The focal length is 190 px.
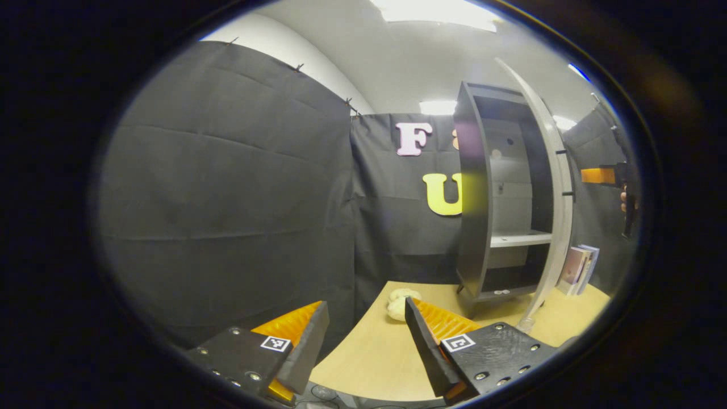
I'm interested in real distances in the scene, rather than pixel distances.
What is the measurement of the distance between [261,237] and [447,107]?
12.120 ft

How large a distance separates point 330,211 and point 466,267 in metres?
0.801

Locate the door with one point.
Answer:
(558, 195)

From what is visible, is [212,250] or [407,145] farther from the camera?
[407,145]

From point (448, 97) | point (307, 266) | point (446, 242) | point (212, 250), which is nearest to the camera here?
point (212, 250)

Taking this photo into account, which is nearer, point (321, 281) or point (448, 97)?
point (321, 281)

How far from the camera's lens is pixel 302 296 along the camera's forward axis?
0.781m

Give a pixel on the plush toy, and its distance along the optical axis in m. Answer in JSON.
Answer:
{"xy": [396, 303], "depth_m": 0.550}

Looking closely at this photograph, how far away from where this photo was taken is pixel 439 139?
1282 mm

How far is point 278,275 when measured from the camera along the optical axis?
0.687 m

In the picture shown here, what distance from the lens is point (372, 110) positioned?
3.280 meters

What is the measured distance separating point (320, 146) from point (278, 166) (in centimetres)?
37.1

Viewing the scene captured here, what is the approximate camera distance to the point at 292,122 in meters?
0.834

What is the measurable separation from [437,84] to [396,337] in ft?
11.855

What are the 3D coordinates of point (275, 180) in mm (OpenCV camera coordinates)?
(-390, -130, 737)

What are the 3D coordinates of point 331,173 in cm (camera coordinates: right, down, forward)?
(-19.5, -23.6, 112.8)

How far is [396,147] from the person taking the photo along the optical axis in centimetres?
132.7

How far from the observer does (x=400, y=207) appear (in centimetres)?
117.0

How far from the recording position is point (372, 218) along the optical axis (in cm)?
121.0

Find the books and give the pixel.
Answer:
[576, 267]
